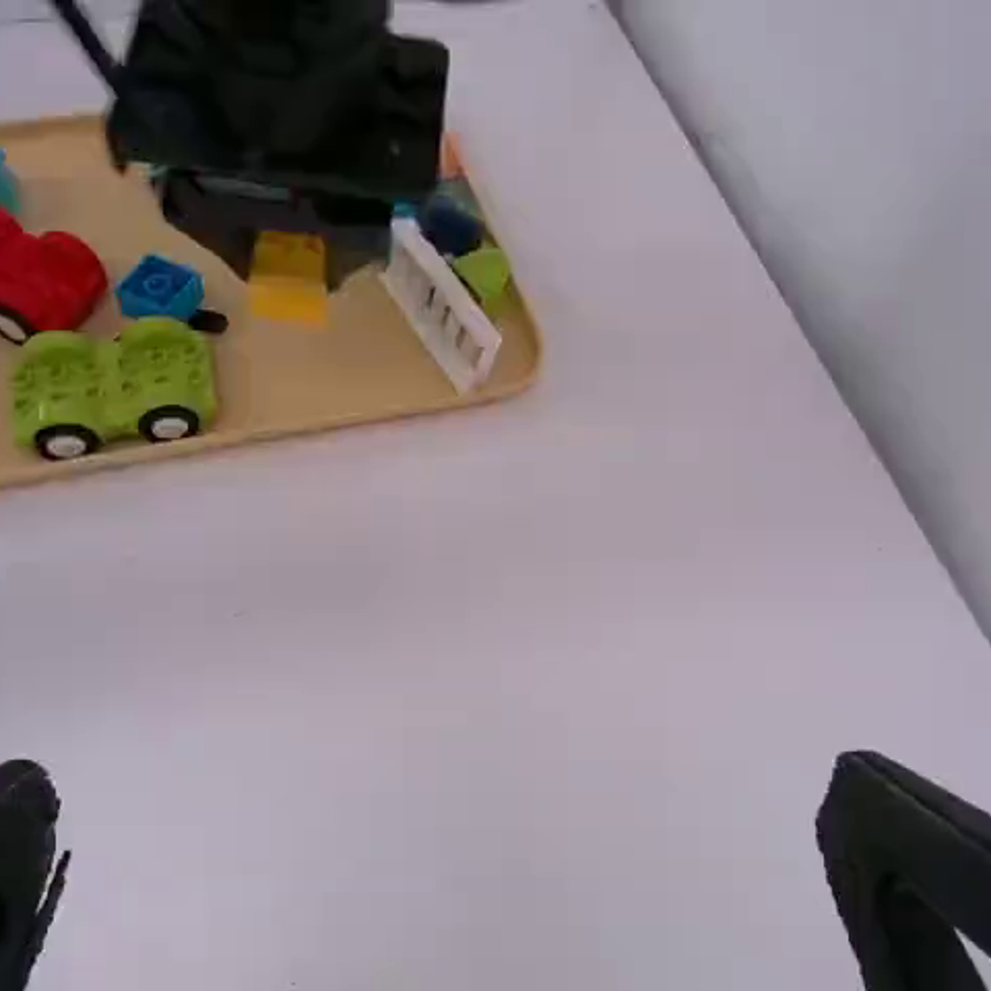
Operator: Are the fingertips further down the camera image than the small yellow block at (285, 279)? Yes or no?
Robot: yes
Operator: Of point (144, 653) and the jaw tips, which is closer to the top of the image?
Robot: point (144, 653)
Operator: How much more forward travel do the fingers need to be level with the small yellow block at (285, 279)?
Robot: 259 mm
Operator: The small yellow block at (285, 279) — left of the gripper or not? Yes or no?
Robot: yes
